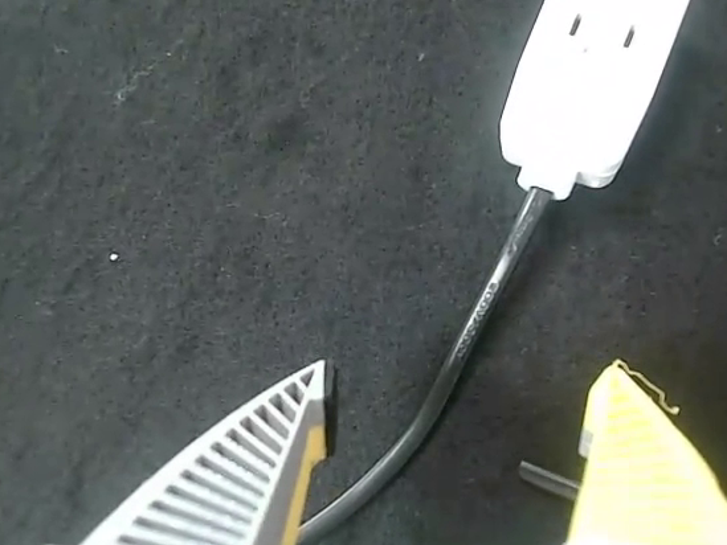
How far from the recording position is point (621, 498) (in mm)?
88

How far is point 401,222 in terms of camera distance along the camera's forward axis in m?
0.158

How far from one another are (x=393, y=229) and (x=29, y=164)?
0.119 metres

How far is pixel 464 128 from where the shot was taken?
0.159m

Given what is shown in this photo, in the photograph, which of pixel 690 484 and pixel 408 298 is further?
pixel 408 298

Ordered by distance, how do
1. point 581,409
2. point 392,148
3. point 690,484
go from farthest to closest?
point 392,148 → point 581,409 → point 690,484

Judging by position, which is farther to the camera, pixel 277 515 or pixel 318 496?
pixel 318 496

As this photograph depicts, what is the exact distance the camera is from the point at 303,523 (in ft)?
0.492

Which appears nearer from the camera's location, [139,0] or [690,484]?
[690,484]

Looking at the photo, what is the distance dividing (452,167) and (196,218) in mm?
73

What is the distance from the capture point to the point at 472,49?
16.3cm

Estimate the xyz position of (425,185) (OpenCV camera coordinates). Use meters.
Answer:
(0.016, -0.023, 0.158)

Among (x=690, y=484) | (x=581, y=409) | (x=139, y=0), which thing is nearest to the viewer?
(x=690, y=484)

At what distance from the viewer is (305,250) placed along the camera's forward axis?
0.163 m

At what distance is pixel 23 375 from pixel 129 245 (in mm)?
49

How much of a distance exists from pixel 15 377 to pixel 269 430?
11.3cm

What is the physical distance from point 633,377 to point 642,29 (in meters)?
0.078

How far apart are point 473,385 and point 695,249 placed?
0.060 meters

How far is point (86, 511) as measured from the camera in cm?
16.3

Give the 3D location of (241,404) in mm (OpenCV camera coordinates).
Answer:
(-32, 35, 159)

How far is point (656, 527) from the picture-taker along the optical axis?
0.268ft

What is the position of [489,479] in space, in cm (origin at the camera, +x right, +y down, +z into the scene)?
(2.9, 4.9, 14.1)

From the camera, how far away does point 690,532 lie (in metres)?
0.080
